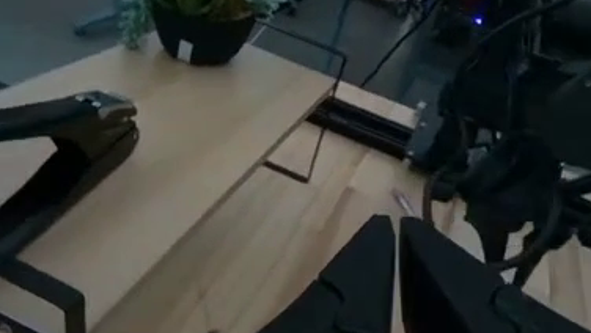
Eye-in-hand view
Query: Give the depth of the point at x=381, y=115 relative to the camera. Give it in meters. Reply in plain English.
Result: Relative to the camera, the point at x=381, y=115 sits at a depth of 0.852 m.
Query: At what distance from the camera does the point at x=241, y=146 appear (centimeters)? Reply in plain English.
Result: Relative to the camera, the point at x=241, y=146 sits at a depth of 43.2 cm.
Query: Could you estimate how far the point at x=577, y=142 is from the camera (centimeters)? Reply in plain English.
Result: In this image, the depth of the point at x=577, y=142 is roughly 34.3 cm.
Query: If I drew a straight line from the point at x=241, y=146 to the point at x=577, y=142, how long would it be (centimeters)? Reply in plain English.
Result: The Euclidean distance from the point at x=241, y=146 to the point at x=577, y=142 measures 26.1 cm.
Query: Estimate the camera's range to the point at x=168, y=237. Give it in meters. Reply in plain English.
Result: The distance from the camera to the point at x=168, y=237 is 0.327 m.
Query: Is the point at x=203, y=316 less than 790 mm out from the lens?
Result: yes
